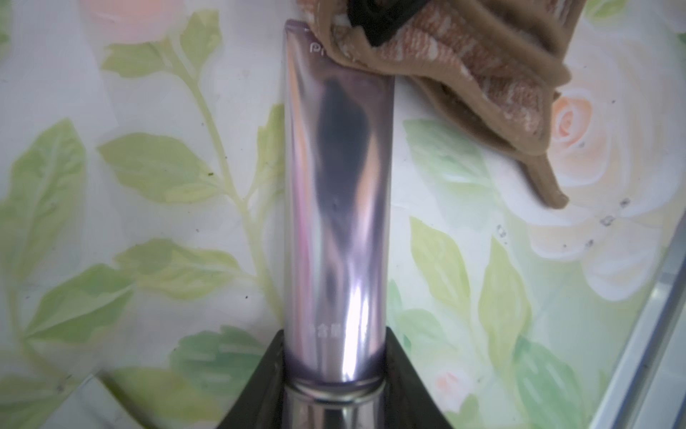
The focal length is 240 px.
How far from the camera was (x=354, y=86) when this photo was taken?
9.1cm

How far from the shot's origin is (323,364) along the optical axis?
0.072 meters

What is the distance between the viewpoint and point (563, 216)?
0.118 meters

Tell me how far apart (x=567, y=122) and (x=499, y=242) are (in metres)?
0.072

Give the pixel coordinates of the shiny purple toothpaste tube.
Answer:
(338, 186)

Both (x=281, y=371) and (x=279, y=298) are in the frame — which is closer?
(x=281, y=371)

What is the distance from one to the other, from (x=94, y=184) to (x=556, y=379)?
212 mm

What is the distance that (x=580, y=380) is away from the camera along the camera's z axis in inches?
4.35

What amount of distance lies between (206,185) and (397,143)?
0.085 m

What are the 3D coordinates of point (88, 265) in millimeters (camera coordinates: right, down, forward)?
(-94, 20, 90)

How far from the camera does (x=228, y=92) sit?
104 mm

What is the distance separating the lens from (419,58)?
8.7cm

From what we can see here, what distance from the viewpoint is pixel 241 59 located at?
0.106 metres

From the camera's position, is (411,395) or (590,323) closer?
(411,395)

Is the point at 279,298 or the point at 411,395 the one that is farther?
the point at 279,298

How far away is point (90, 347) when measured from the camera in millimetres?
87

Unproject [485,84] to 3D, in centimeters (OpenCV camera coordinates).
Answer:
(6.1, -4.9, 10.0)
